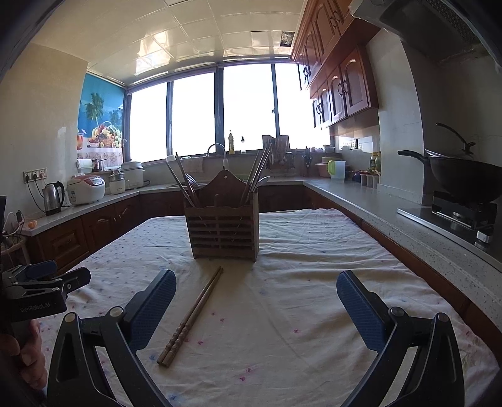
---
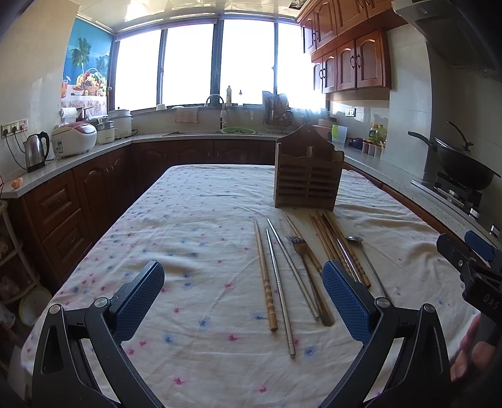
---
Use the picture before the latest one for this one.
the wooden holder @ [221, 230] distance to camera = 38.4 centimeters
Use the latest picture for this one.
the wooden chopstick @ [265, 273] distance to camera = 23.7 centimeters
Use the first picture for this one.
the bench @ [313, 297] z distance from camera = 26.3 centimeters
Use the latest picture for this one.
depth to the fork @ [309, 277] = 23.5 centimeters
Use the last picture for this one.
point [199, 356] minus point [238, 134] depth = -128.9 centimeters
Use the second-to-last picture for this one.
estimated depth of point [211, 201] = 42.8 centimeters
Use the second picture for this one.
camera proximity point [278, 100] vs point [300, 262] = Point [300, 262]
